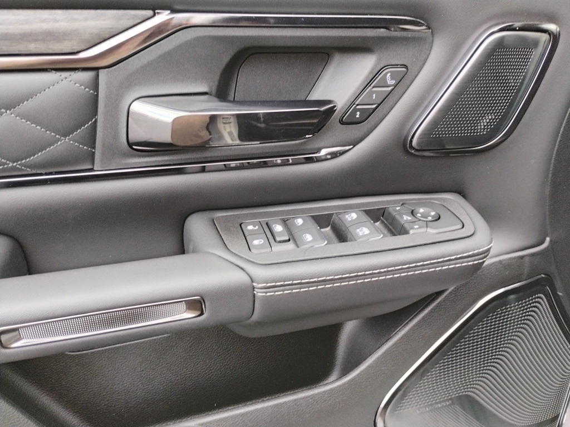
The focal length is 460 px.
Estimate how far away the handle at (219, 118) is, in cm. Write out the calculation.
Endpoints: (127, 120), (334, 113)
Actual span ≈ 16.1 cm
Span in the image = sqrt((334 - 127)^2 + (120 - 113)^2) = 207 px
Distance = focal length * actual span / span in the image = 460 * 16.1 / 207 = 35.8 cm
